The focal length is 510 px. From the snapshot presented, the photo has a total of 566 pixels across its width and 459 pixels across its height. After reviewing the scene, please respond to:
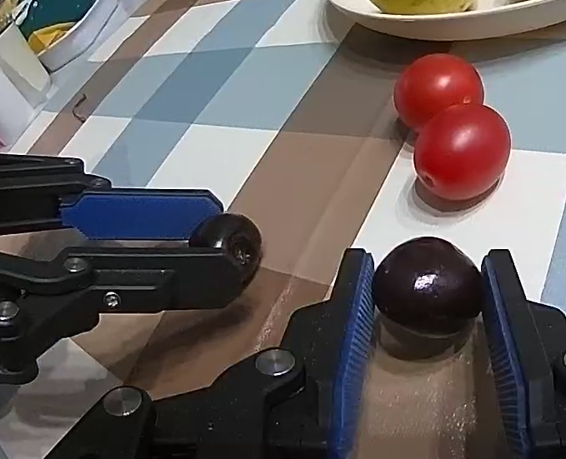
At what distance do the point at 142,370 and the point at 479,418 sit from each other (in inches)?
4.88

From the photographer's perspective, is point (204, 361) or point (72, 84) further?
point (72, 84)

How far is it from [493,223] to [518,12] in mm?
84

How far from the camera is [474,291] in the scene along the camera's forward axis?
11.4cm

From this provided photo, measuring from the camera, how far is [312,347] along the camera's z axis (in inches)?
3.70

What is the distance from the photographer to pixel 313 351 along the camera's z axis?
93mm

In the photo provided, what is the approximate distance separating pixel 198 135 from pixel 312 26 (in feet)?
0.300

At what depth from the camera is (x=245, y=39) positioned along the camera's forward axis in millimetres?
309

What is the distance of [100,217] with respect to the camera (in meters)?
0.186

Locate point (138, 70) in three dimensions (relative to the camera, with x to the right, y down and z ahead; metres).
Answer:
(-0.114, -0.114, 0.367)

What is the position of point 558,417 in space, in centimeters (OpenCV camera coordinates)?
(4.1, 3.2, 6.9)

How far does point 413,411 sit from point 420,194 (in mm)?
75

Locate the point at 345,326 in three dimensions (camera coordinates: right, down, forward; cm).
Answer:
(1.1, 1.9, 9.8)

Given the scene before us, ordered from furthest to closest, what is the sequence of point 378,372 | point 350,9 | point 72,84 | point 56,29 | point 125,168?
point 56,29
point 72,84
point 125,168
point 350,9
point 378,372

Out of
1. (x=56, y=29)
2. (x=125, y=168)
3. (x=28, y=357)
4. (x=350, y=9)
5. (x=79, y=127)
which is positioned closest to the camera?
(x=28, y=357)

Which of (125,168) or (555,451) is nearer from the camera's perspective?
(555,451)

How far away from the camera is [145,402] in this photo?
82 mm

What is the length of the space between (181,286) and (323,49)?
0.160m

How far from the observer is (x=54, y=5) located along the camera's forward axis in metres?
0.817

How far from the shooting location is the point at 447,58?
16.6 centimetres

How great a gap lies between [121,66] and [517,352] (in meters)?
0.389

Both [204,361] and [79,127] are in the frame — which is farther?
[79,127]

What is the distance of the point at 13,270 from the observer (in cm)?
12.5
